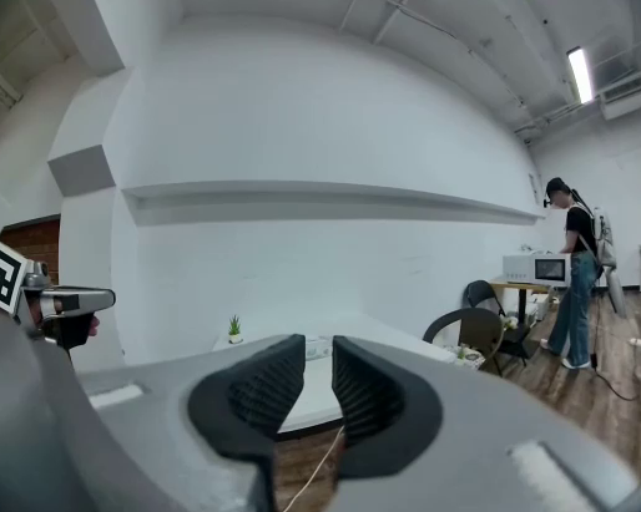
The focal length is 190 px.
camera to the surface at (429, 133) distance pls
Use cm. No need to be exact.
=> 117 cm
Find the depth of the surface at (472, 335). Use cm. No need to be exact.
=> 106 cm
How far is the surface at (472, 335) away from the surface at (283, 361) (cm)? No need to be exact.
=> 153 cm
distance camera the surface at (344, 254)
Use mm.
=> 1076 mm
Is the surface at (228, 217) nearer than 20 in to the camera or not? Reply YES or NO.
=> NO
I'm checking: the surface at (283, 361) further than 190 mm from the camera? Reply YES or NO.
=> NO
